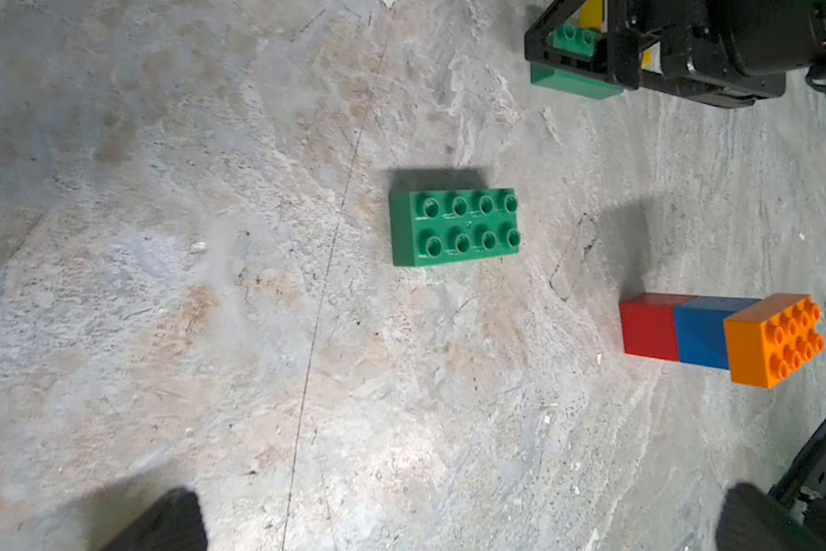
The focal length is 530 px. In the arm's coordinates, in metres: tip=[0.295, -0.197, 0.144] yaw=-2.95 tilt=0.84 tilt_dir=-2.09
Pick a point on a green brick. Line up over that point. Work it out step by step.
Green brick: pixel (462, 223)
Spot straight below the gripper: (251, 383)
Offset right in the image ≈ 0.088 m
Offset up in the image ≈ 0.061 m
Image right, in the arm's axes = (cos(yaw), sin(yaw)) = (cos(-2.95), sin(-2.95)) = (-0.982, -0.190)
Image up, in the arm's axes = (-sin(yaw), cos(yaw)) = (0.190, -0.982)
Move = offset right × image right + offset up × image up = 0.088 × (-0.982, -0.190) + 0.061 × (0.190, -0.982) = (-0.075, -0.077) m
New position = tip + move = (0.295, -0.197) + (-0.075, -0.077) = (0.220, -0.274) m
Distance to move = √((-0.075)² + (-0.077)²) = 0.107 m
Lined up to begin with (within 0.02 m)? 0.107 ≥ 0.02, so no
